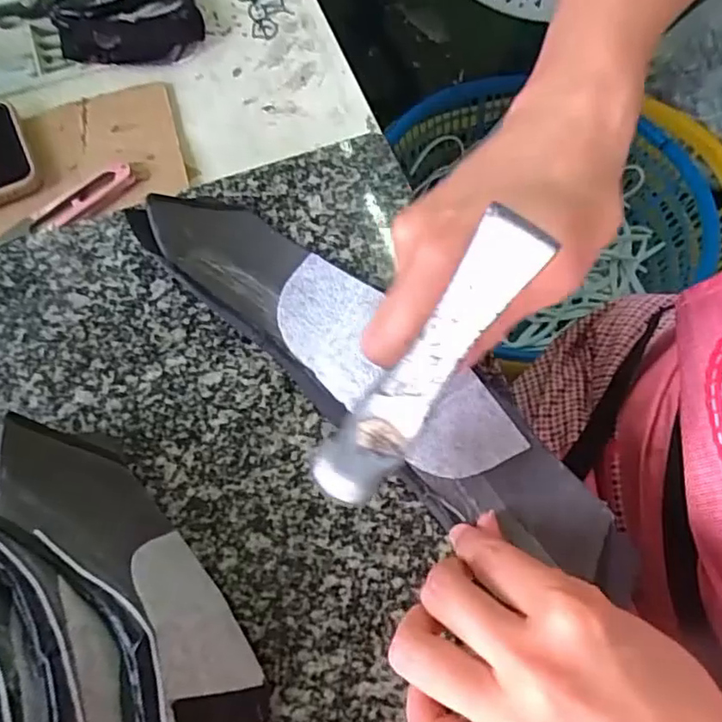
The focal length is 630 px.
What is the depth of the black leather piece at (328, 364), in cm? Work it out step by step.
Edge pixels: (177, 197), (625, 607)
Actual size: about 31.7 cm
Size in pixels = sqrt((625 - 177)^2 + (607 - 197)^2) = 607 px
Depth = focal length * actual size / size in pixels = 630 * 31.7 / 607 = 32.9 cm
